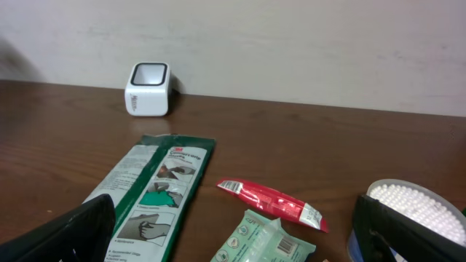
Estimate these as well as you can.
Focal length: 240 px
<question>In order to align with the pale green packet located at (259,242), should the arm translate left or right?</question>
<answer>Right.</answer>
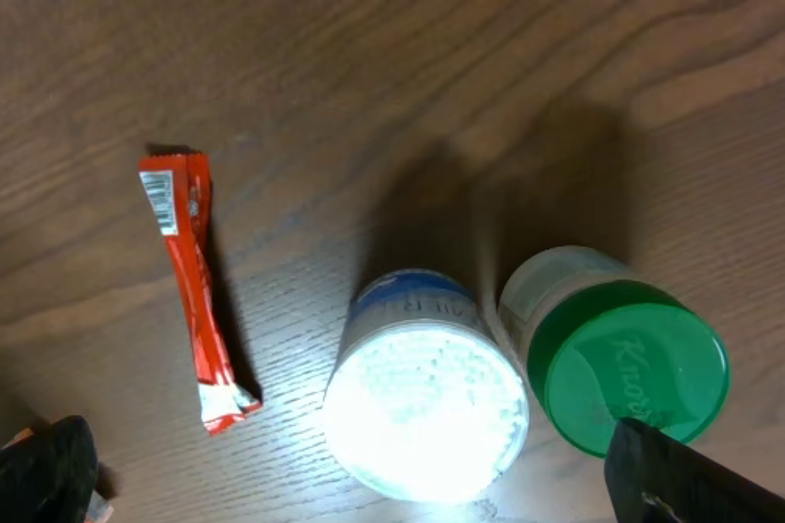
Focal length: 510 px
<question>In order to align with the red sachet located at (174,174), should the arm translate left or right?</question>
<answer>Left.</answer>
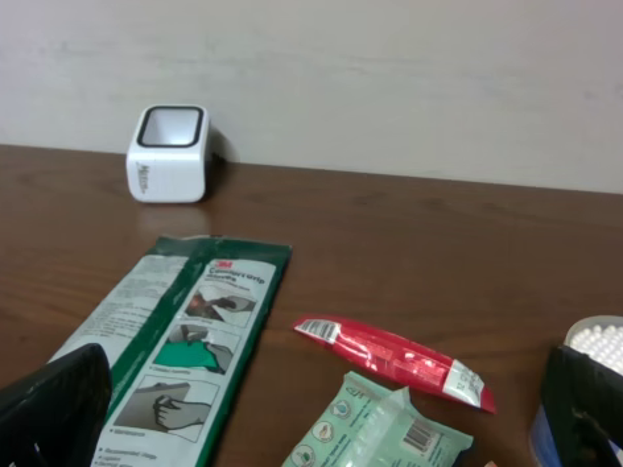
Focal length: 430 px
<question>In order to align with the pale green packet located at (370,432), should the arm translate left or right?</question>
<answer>Right.</answer>
